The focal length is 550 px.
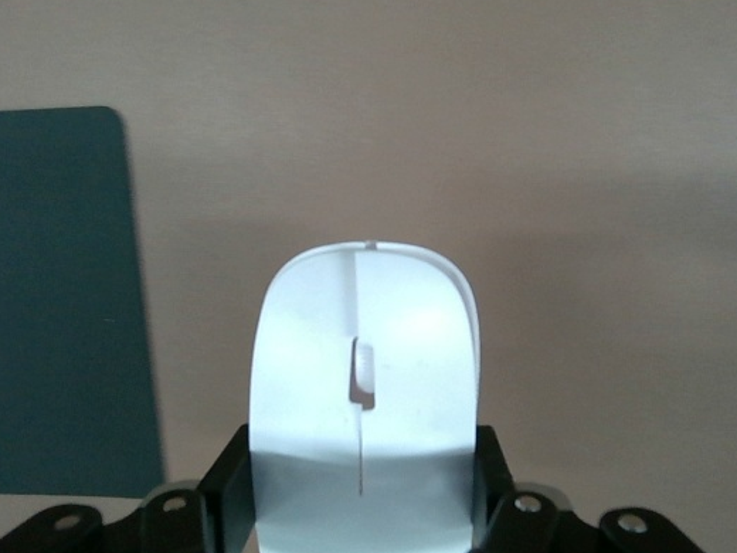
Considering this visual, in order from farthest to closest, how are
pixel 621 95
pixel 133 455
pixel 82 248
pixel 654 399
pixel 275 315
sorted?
pixel 133 455
pixel 82 248
pixel 654 399
pixel 621 95
pixel 275 315

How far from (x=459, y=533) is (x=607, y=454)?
164 millimetres

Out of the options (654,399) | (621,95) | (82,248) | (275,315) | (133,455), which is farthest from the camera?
(133,455)

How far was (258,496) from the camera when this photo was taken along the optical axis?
0.462ft

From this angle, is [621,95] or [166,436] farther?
[166,436]

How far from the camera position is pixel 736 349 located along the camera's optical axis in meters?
0.248

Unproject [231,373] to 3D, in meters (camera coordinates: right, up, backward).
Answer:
(-0.070, -0.050, -0.286)

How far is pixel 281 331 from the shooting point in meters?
0.132

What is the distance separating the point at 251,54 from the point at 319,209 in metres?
0.077

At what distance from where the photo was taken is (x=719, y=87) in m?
0.226

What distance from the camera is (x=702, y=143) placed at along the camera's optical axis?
0.760ft

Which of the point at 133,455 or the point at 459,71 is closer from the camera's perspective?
the point at 459,71

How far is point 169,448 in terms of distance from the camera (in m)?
0.300

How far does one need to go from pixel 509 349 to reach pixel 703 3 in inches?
6.82

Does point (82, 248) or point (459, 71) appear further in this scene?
point (82, 248)

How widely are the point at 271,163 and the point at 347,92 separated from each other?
49 millimetres

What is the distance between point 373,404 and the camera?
0.430 feet

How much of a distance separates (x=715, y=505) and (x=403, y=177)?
0.224 metres

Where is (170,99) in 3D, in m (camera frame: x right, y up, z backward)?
(-0.093, 0.083, -0.261)

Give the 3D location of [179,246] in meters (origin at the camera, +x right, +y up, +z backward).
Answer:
(-0.093, 0.015, -0.276)

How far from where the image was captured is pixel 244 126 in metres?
0.259

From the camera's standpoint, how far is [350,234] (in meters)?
0.262

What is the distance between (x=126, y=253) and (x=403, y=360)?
7.91 inches
